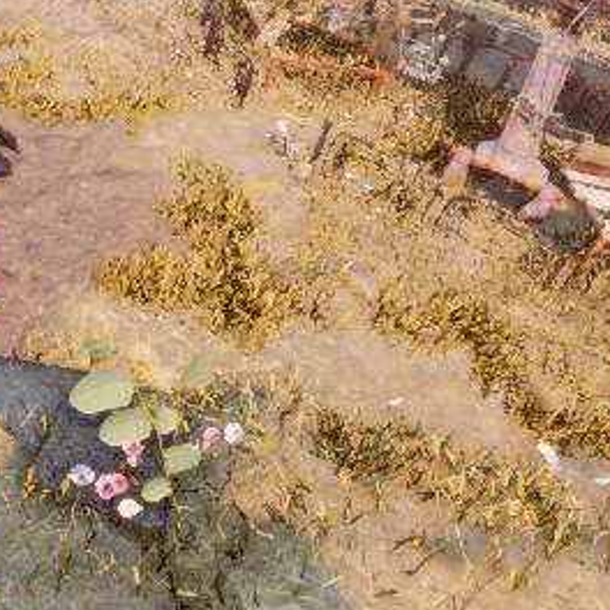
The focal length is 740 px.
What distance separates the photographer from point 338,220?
10859 millimetres

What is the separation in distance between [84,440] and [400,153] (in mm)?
9179

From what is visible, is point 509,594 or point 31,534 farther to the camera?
point 509,594

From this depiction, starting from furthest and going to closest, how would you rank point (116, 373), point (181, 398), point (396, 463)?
point (181, 398), point (396, 463), point (116, 373)

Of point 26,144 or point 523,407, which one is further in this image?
point 26,144

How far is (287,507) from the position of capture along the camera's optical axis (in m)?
5.39

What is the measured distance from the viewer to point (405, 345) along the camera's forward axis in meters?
9.11

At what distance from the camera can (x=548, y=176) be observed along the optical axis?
14.3 metres

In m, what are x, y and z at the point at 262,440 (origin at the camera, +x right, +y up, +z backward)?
(-0.41, -1.21, -6.55)

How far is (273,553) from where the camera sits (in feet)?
17.6

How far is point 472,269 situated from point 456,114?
223 inches

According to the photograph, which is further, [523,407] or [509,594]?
[523,407]

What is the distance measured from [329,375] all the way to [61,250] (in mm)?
3473

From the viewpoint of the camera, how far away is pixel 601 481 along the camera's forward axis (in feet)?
25.6

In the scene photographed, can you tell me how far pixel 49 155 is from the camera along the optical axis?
10028 mm

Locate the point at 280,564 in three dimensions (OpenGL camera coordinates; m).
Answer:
(-0.19, -1.84, -5.19)

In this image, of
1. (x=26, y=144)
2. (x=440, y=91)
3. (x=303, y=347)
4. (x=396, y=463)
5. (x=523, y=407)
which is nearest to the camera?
(x=396, y=463)

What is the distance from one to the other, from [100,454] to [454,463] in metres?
3.21

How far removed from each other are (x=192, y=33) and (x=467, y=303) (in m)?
8.62

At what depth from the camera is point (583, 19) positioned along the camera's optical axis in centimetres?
1636

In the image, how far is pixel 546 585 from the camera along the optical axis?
6.21m

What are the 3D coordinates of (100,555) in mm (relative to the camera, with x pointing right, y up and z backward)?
(-1631, -2005, -5590)

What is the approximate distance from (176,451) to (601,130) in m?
18.3
